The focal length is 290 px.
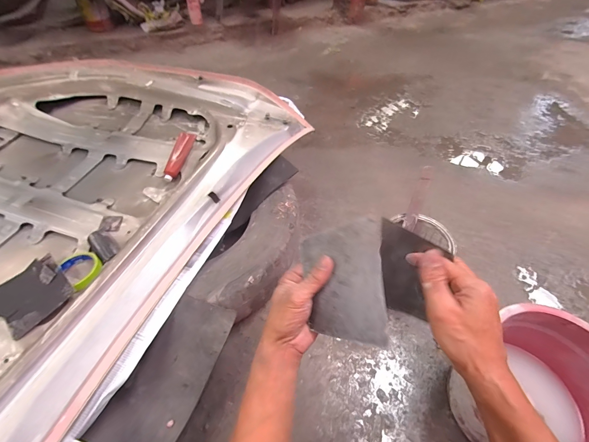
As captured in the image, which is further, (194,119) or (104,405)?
(194,119)

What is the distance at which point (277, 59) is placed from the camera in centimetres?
193.0

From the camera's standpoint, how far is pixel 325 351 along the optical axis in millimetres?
714

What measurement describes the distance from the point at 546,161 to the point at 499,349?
4.765ft

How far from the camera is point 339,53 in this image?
204.3 centimetres

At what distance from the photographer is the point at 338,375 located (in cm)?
67.8

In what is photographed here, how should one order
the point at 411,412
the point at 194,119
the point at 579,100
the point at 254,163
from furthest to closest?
1. the point at 579,100
2. the point at 194,119
3. the point at 254,163
4. the point at 411,412

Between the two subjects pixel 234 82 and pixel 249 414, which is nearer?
pixel 249 414

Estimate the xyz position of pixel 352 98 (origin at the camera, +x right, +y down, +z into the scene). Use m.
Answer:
(0.328, -0.695, 1.631)

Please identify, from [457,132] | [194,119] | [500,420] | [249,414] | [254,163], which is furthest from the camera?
[457,132]

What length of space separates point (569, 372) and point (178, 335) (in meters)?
0.806

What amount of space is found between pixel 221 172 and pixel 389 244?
20.62 inches

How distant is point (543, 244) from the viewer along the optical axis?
96.1 centimetres

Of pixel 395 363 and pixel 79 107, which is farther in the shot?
pixel 79 107

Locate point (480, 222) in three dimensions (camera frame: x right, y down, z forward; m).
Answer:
(0.647, 0.006, 0.996)

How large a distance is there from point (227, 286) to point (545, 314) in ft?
2.122

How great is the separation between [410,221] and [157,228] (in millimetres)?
611

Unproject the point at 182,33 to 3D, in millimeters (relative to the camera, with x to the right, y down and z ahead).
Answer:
(-809, -1348, 2062)

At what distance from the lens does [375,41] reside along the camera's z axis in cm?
222.0

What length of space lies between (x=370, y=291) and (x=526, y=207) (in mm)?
1065

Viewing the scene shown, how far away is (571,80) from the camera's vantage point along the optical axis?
6.205ft

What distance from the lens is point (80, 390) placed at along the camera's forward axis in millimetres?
465

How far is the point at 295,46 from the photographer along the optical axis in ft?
6.950
